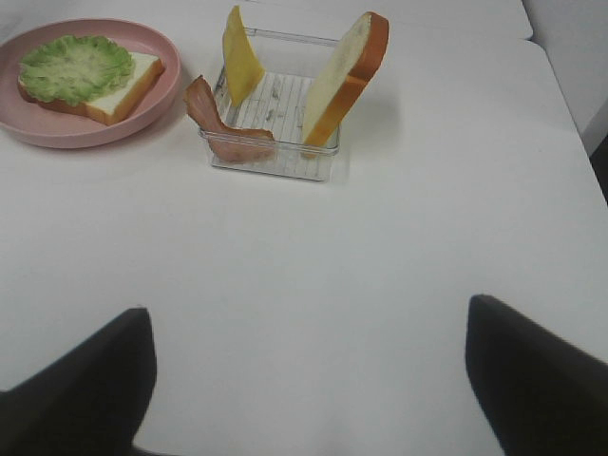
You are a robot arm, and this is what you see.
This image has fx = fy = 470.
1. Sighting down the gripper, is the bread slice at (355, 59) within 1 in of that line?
no
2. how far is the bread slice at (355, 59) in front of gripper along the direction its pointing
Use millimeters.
336
